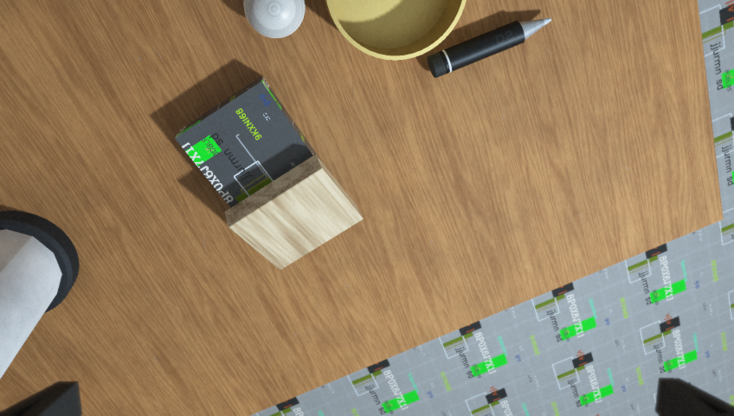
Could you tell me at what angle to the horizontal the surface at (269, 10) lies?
10 degrees
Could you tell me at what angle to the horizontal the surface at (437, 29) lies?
88 degrees
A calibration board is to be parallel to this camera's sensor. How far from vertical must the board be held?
65 degrees
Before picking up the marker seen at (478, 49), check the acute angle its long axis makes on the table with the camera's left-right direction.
20 degrees
